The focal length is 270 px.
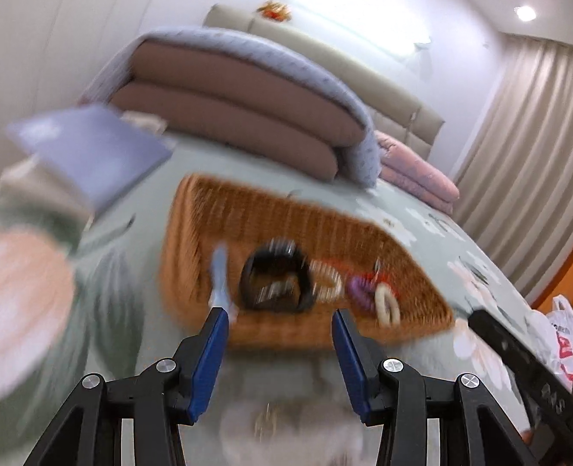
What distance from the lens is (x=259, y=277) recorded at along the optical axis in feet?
0.74

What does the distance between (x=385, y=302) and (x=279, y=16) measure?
6.004 ft

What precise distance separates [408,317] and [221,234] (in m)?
0.23

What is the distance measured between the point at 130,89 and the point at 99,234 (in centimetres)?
47.4

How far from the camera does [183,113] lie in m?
0.53

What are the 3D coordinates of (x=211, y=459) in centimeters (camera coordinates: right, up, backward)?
(-4.4, -13.2, -10.9)

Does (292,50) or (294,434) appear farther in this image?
(292,50)

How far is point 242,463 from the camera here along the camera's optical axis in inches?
4.50

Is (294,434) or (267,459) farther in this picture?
(294,434)

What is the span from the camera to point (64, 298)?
14.6 centimetres

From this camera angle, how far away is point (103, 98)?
0.48 metres

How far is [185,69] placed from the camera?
488 millimetres

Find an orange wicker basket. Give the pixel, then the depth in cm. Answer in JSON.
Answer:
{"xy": [219, 209], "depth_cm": 27.6}

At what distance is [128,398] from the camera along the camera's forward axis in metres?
0.06

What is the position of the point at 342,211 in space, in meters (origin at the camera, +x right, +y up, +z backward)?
(0.122, 0.048, -0.571)

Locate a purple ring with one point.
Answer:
[360,291]

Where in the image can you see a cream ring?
[387, 308]

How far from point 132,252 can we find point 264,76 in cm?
51.8

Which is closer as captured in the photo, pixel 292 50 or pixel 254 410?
pixel 254 410

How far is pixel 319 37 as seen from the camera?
1493mm
